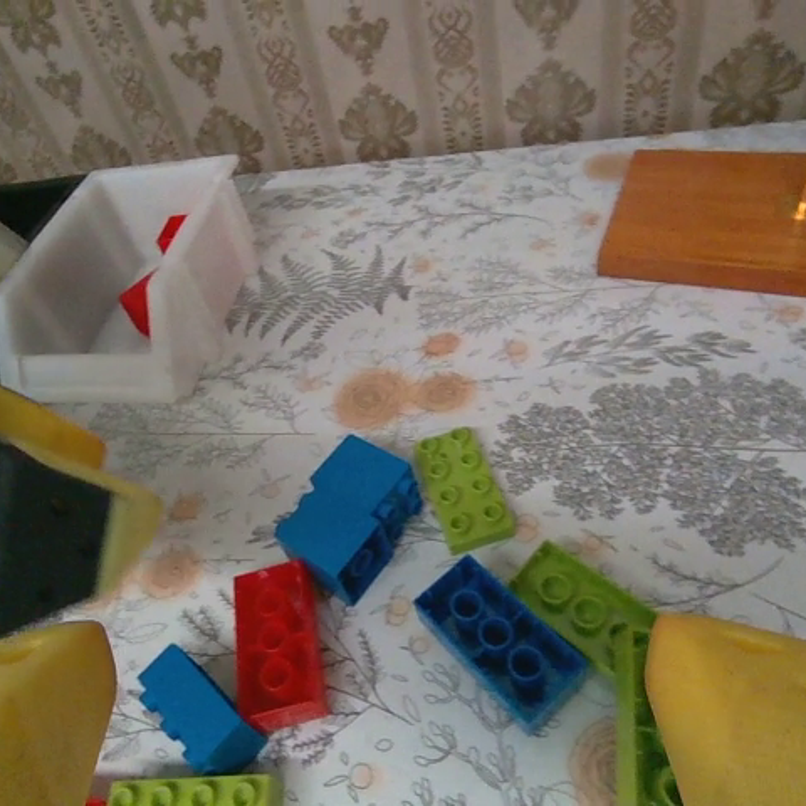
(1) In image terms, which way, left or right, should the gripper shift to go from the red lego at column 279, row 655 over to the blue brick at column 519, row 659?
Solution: right
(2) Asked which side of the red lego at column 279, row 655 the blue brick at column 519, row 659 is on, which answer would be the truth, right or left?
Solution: right
